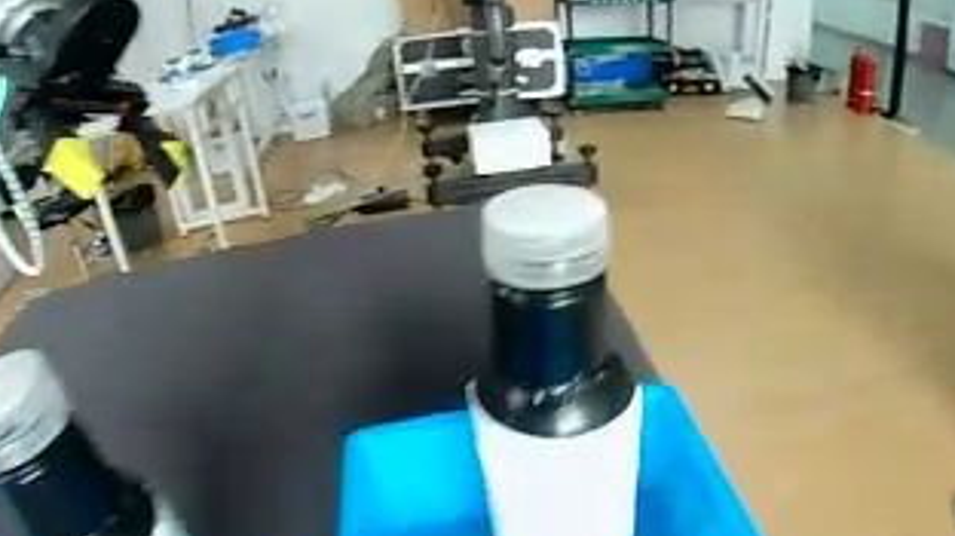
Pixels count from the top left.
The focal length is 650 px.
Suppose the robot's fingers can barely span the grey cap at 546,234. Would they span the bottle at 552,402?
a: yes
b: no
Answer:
b
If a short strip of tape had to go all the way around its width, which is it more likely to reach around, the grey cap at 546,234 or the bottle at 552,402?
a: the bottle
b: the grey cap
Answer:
b
